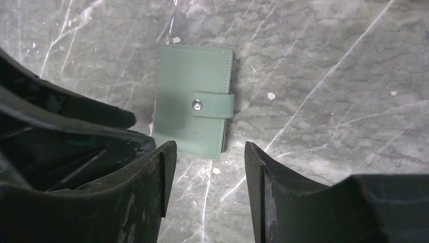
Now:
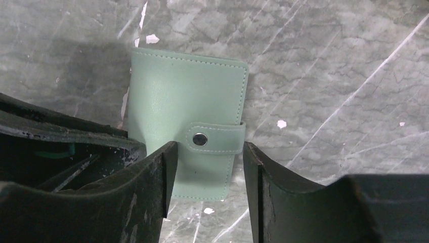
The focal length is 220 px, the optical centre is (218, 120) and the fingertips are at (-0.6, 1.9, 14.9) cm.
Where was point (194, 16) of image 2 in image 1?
[202, 21]
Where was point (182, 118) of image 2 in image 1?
[185, 89]
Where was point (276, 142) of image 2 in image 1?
[268, 111]
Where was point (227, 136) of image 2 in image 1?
[218, 102]
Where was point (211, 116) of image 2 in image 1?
[205, 87]
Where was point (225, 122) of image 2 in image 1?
[216, 91]
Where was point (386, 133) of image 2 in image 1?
[376, 102]
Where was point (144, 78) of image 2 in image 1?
[164, 64]
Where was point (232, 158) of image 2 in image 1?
[224, 121]
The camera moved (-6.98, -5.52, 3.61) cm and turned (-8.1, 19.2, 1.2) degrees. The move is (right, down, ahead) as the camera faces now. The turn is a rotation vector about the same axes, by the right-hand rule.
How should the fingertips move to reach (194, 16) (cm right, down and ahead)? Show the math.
Same point in image 1: (202, 21)
Lens distortion: small
With the camera's turn undone = (202, 21) rotated by (8.1, -19.2, -1.2) degrees = (115, -30)
Shift in x = 115 - 194 = -79 px
Pixels from centre = 115 - 218 = -103 px
Depth = (focal length * move right - pixels from centre * move ahead) / shift = (220 * (-6.98) - (-103) * 3.61) / (-79) = (-1535.6 - (-371.83)) / (-79) = -1163.77 / (-79) = 14.7 cm
Right of the camera = (x - centre x) * depth / focal length = (194 - 218) * 14.7 / 220 = -1.6 cm
Down from the camera = (y - centre y) * depth / focal length = (16 - 120) * 14.7 / 220 = -6.9 cm
From the fingertips = (right, down, depth) - fingertips = (-1.6, -6.9, 14.7) - (-0.6, 1.9, 14.9) = (-1.0, -8.8, -0.2) cm
Between the fingers? no
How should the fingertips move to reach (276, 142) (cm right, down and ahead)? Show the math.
Same point in image 1: (268, 111)
Lens distortion: small
With the camera's turn undone = (268, 111) rotated by (8.1, -19.2, -1.2) degrees = (193, 79)
Shift in x = 193 - 276 = -83 px
Pixels from centre = 193 - 218 = -25 px
Depth = (focal length * move right - pixels from centre * move ahead) / shift = (220 * (-6.98) - (-25) * 3.61) / (-83) = (-1535.6 - (-90.25)) / (-83) = -1445.35 / (-83) = 17.4 cm
Right of the camera = (x - centre x) * depth / focal length = (276 - 218) * 17.4 / 220 = 4.6 cm
Down from the camera = (y - centre y) * depth / focal length = (142 - 120) * 17.4 / 220 = 1.7 cm
From the fingertips = (right, down, depth) - fingertips = (4.6, 1.7, 17.4) - (-0.6, 1.9, 14.9) = (5.2, -0.2, 2.5) cm
Between the fingers? no
